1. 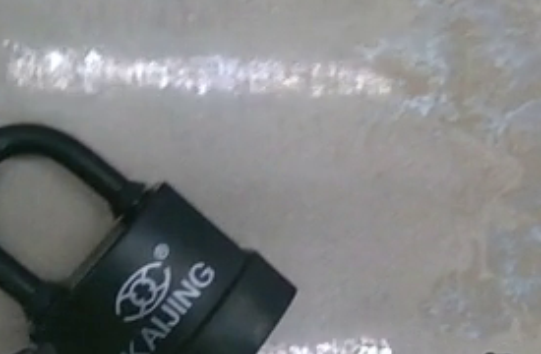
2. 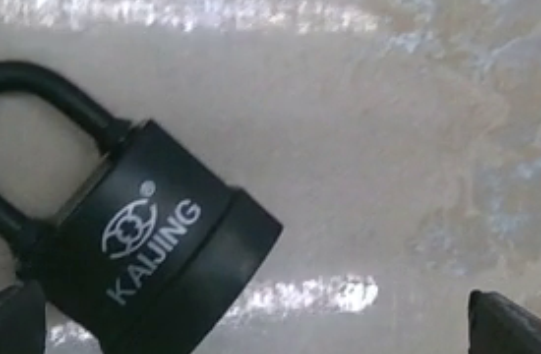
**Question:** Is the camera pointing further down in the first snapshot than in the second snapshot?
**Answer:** No

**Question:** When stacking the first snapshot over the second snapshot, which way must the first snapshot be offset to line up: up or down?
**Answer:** Up

